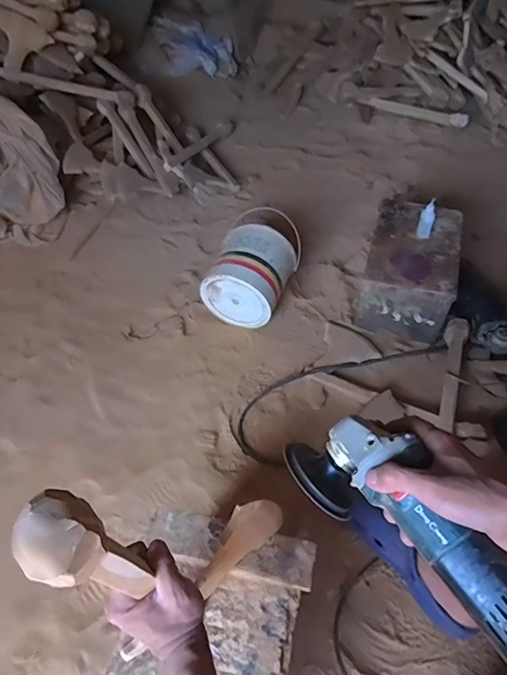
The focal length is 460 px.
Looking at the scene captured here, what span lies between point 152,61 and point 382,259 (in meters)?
1.229

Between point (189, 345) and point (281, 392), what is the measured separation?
0.252m

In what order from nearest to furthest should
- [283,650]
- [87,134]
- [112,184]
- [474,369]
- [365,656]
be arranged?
[283,650] → [365,656] → [474,369] → [112,184] → [87,134]

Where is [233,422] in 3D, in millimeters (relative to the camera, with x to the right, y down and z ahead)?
(-42, 180, 961)

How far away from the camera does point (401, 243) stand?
106.6cm

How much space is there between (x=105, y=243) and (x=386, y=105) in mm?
1060

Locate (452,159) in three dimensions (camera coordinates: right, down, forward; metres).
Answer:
(0.670, -0.599, 1.540)

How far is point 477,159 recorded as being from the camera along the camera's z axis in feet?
4.991

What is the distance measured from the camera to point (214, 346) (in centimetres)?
108.5

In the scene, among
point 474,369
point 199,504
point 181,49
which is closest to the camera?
point 199,504

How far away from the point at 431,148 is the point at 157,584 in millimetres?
1550

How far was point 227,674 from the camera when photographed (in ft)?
1.784

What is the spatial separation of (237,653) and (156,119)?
146.0 centimetres

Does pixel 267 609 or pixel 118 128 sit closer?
pixel 267 609

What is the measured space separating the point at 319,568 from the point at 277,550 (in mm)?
184

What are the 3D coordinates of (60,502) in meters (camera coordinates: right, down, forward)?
(-0.126, 0.107, 0.298)

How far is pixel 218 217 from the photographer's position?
139.3 centimetres

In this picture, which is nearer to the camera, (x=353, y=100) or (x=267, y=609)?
(x=267, y=609)

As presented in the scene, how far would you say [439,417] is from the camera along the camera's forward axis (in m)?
0.910

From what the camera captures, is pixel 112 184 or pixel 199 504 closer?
pixel 199 504

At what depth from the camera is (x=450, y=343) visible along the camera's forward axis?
1050mm

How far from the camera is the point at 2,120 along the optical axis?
1177 mm

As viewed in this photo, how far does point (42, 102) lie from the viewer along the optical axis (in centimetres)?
130.3
